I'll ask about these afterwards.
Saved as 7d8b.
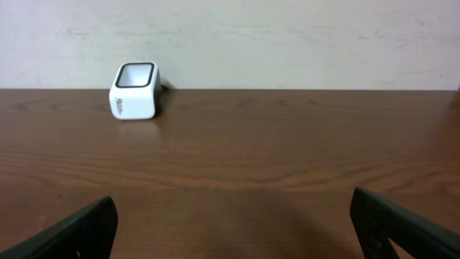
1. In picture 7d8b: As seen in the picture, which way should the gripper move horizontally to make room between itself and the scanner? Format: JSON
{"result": "right"}
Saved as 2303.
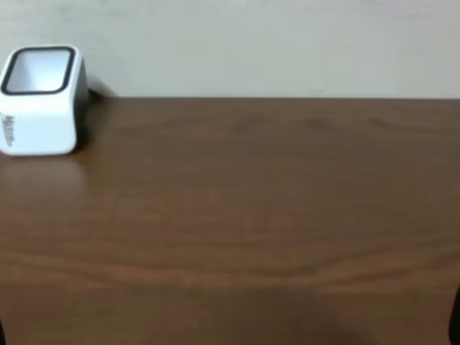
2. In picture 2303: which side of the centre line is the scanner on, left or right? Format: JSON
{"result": "left"}
